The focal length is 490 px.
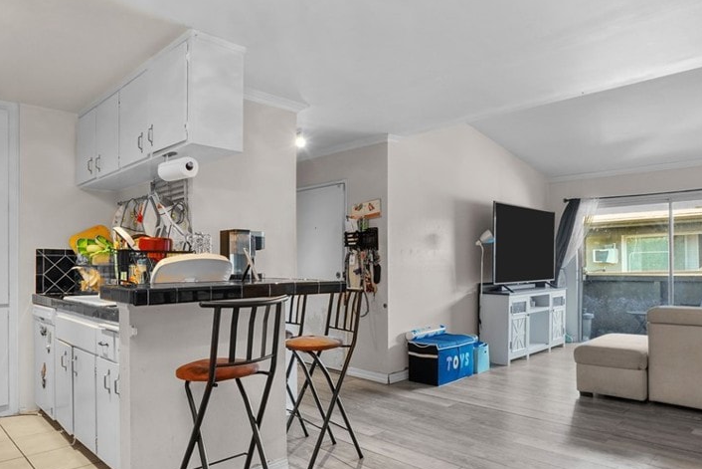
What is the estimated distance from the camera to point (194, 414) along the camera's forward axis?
204 cm

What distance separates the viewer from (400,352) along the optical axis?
15.6 ft

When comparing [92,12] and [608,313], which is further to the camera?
[608,313]

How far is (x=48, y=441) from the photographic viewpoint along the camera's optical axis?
3.19 m

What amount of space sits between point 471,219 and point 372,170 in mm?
1561

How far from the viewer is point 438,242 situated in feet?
17.3

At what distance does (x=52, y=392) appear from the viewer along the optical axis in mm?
3371

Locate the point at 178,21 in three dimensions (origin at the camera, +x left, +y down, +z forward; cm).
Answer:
(88, -108, 264)

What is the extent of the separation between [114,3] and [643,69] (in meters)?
3.06

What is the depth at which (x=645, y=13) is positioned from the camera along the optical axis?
246 cm

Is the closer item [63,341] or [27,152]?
[63,341]

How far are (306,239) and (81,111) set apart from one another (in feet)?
8.05

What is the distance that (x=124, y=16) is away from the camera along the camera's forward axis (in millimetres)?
2603

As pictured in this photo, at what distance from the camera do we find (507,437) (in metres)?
3.10

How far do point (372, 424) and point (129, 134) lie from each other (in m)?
2.56

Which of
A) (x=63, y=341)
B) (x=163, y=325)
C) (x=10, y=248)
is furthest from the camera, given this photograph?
(x=10, y=248)

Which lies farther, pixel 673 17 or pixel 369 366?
pixel 369 366

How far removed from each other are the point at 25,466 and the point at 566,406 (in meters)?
3.75

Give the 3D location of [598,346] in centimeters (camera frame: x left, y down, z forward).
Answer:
(-216, 97, 405)

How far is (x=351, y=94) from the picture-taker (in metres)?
3.68

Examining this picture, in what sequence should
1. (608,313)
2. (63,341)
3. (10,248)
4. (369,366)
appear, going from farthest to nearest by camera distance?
(608,313) > (369,366) > (10,248) > (63,341)

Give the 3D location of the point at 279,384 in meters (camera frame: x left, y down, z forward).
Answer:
(0.39, 0.83, 2.63)

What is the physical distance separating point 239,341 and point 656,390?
3366 mm
